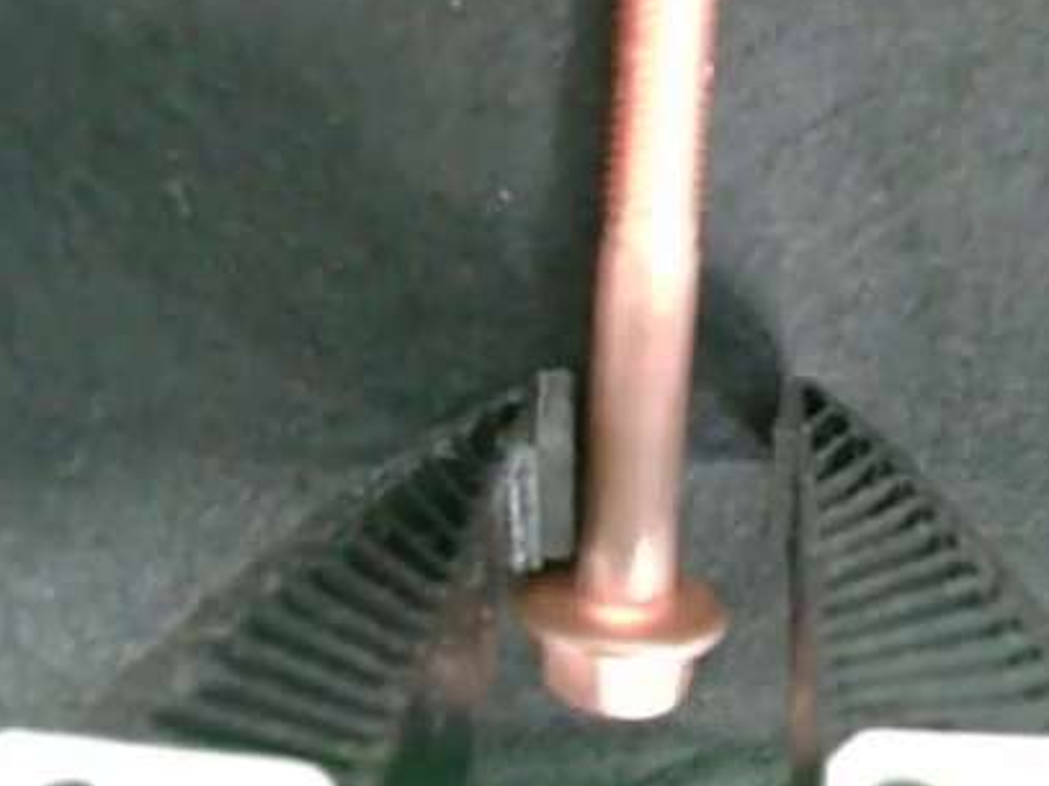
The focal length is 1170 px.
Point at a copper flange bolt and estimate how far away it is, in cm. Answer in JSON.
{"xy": [619, 627], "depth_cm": 11.4}
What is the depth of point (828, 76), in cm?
12.0
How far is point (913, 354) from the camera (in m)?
0.129
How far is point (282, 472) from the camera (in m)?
0.125
